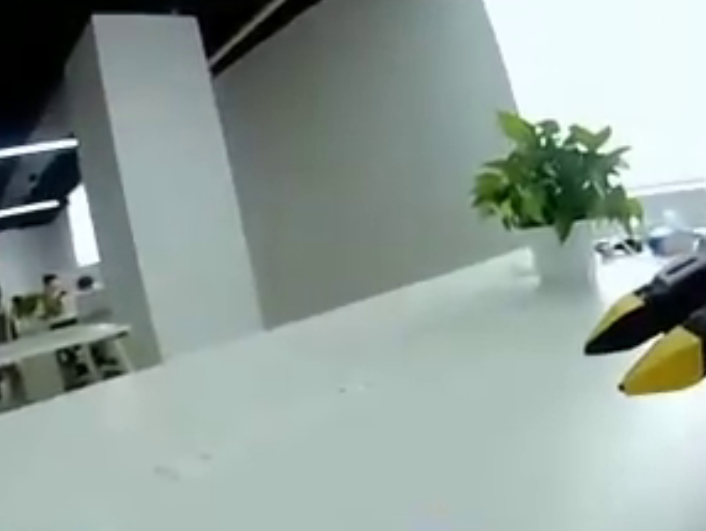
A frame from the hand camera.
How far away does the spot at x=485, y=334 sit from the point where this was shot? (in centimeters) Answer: 77.7 cm.
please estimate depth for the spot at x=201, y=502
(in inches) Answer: 15.0 in.
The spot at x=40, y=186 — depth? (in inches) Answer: 175.5 in.
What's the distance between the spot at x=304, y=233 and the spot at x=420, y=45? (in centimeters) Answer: 153.8 cm.
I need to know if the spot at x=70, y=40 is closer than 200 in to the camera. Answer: Yep.
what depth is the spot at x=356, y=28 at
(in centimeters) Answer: 301.8 cm.
